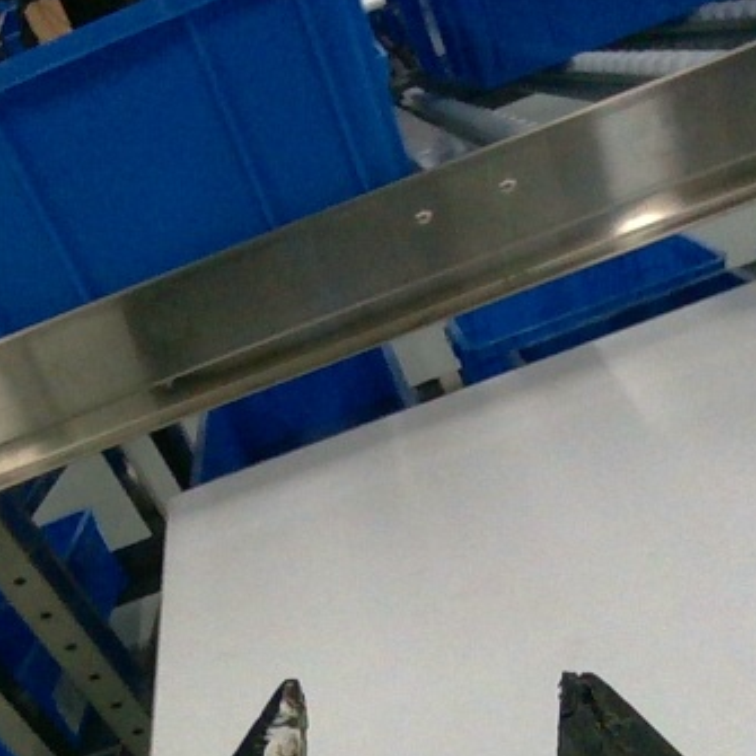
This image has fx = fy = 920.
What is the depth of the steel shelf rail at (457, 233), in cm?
59.8
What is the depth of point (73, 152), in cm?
54.6
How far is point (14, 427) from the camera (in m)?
0.613
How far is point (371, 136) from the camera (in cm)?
56.2
